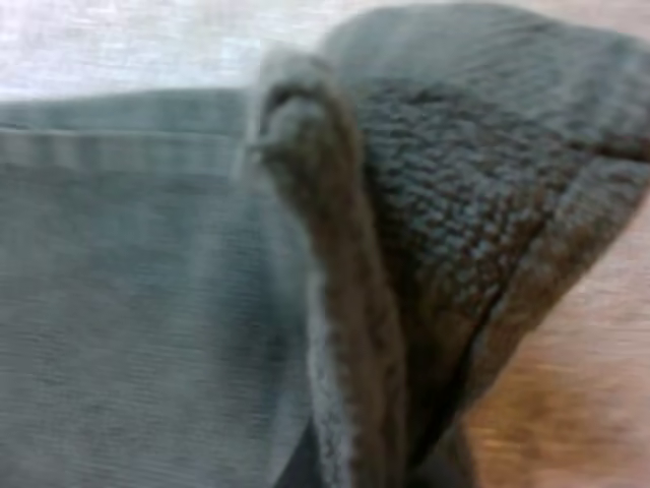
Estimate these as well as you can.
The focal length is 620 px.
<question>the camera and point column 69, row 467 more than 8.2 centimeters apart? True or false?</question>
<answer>true</answer>
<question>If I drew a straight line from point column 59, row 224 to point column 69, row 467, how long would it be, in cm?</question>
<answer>7.1</answer>
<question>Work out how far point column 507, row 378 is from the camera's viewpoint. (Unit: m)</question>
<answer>0.165</answer>
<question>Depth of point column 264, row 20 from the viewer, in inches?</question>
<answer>8.1</answer>
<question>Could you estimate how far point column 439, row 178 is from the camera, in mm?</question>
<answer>134</answer>
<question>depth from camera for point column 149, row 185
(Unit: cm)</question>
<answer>17.6</answer>
